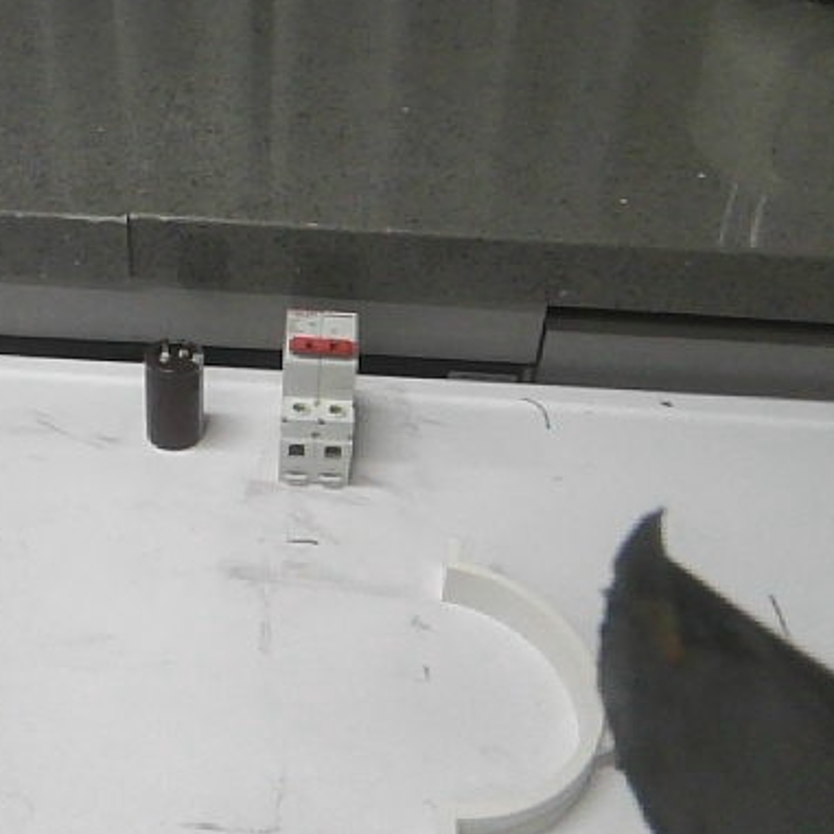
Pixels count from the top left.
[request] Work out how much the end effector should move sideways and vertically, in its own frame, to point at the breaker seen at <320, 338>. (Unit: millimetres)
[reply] 24 to the right, 106 down
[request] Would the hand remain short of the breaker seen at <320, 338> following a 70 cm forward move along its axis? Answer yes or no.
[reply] No.
